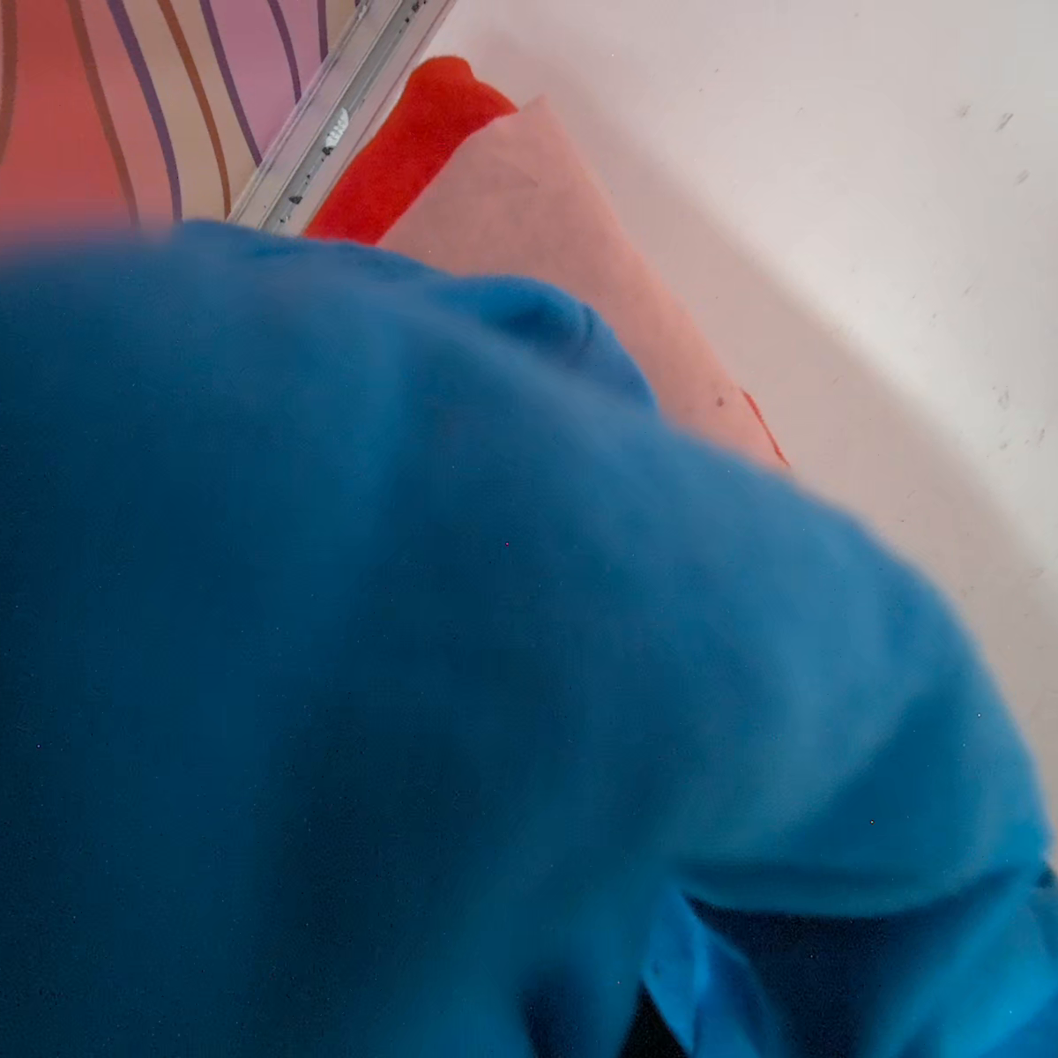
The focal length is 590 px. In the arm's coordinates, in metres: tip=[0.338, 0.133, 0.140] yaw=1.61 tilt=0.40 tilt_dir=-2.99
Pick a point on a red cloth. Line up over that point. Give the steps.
Red cloth: pixel (448, 104)
Where the gripper would land: (493, 639)
Offset right in the picture ≈ -0.011 m
Offset up in the picture ≈ 0.153 m
Picture right, in the arm's axes = (cos(yaw), sin(yaw)) = (cos(1.61), sin(1.61)) = (-0.039, 0.999)
Picture up, in the arm's axes = (-sin(yaw), cos(yaw)) = (-0.999, -0.039)
Move = offset right × picture right + offset up × picture up = -0.011 × (-0.039, 0.999) + 0.153 × (-0.999, -0.039) = (-0.152, -0.017) m
Goal = tip + move = (0.338, 0.133) + (-0.152, -0.017) = (0.186, 0.116) m
Distance to move = √((-0.152)² + (-0.017)²) = 0.153 m
Lined up before the move (within 0.02 m)? 0.153 ≥ 0.02, so no
